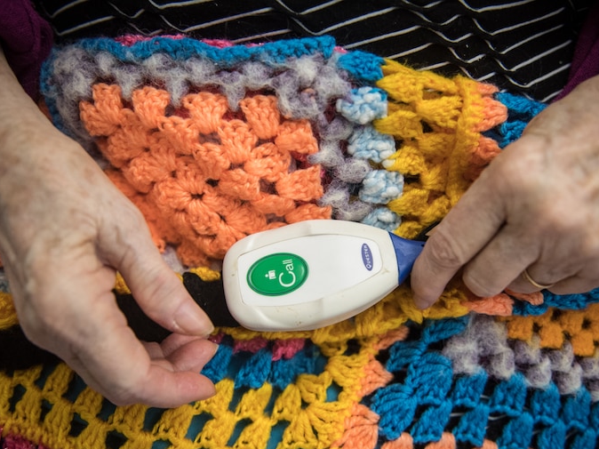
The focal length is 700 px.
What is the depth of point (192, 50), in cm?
31.6
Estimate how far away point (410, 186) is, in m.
0.34
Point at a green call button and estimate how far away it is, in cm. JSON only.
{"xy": [277, 274], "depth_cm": 31.6}
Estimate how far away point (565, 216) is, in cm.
27.4
